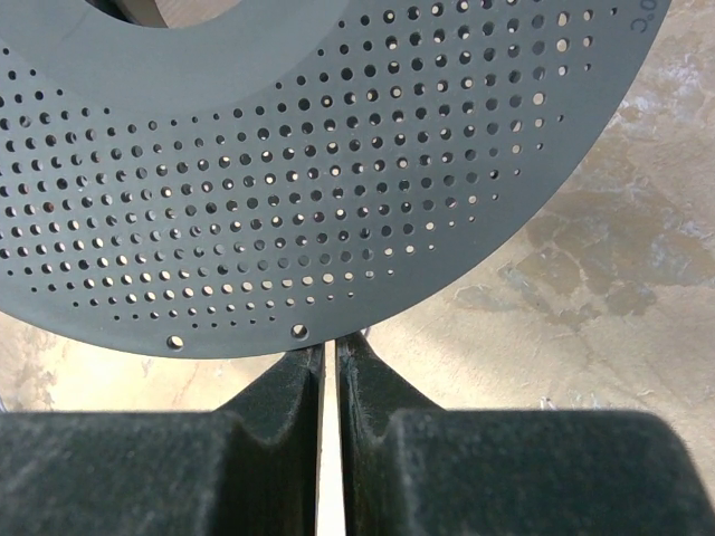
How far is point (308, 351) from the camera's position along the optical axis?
112mm

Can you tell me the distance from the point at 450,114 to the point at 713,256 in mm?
180

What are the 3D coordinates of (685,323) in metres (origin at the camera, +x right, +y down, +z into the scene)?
(0.142, 0.024, 0.215)

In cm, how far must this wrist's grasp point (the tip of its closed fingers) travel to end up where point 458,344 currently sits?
13.2

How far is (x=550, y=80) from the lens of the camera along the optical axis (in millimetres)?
95

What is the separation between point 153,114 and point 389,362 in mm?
212

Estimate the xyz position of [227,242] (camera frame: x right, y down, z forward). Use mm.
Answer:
(-29, -6, 106)

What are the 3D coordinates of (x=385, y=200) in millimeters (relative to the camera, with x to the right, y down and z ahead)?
(6, -14, 103)

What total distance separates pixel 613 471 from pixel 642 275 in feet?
0.736

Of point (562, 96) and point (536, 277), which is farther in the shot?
point (536, 277)

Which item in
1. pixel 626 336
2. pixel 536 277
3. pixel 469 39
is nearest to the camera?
pixel 469 39

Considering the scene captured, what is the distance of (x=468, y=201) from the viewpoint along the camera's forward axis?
0.340ft

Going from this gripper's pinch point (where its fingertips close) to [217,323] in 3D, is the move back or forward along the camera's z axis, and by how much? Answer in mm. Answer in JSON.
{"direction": "back", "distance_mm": 37}

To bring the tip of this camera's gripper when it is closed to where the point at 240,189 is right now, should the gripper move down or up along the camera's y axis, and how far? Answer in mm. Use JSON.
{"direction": "up", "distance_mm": 34}

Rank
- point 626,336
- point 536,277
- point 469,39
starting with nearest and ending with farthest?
point 469,39, point 626,336, point 536,277

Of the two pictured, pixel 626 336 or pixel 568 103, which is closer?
pixel 568 103

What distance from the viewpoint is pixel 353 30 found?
0.092 metres

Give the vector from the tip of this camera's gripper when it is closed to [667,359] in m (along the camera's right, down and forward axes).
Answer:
(0.144, 0.022, 0.066)

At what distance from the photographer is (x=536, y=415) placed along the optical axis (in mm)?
35

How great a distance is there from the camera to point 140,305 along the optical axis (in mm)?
110

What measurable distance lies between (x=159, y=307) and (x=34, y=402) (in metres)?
0.474

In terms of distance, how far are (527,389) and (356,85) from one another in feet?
0.637

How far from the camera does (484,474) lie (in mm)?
32

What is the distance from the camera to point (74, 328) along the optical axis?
0.112 meters

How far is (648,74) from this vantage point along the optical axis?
240 millimetres

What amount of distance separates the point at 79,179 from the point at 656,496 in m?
0.112

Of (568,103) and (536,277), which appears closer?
(568,103)
